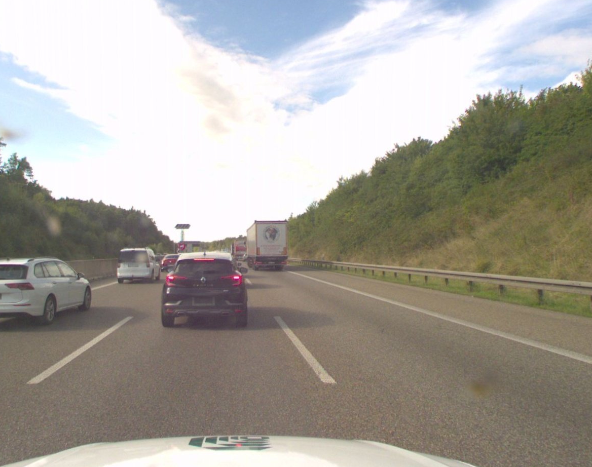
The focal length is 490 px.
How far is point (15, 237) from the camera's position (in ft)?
215

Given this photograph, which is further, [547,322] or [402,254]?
[402,254]

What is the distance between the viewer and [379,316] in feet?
38.8

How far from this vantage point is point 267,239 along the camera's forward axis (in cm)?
3878

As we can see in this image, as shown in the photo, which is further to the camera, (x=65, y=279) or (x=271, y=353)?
(x=65, y=279)

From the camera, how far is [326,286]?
2192cm

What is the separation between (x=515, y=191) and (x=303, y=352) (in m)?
29.8

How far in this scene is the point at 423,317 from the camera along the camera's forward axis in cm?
1177

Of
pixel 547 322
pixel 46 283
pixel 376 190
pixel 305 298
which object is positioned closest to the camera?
pixel 46 283

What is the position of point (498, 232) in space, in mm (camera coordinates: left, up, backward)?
(-10279, 2, -27559)

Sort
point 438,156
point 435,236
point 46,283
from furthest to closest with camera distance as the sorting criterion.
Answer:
point 438,156
point 435,236
point 46,283

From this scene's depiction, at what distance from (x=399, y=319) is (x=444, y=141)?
57.0 metres

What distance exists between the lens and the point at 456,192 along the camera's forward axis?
146 feet

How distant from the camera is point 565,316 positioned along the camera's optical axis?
12.0m

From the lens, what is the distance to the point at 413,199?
143 feet

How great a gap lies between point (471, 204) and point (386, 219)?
49.0 feet

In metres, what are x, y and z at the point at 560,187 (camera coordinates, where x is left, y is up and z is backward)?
(-14.14, 2.43, -29.60)

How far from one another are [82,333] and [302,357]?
4.58 meters

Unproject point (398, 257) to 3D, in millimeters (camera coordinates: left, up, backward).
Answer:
(-7008, -1772, -36916)

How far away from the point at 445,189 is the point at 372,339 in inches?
1557

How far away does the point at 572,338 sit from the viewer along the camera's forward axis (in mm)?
8968

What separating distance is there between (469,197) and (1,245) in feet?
182

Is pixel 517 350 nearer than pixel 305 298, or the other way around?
pixel 517 350
